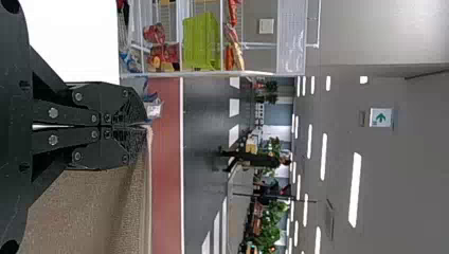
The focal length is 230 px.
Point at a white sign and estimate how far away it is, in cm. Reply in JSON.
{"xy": [380, 115], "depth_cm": 274.7}
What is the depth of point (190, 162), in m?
3.750
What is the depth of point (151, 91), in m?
2.515
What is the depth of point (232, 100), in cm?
731.6
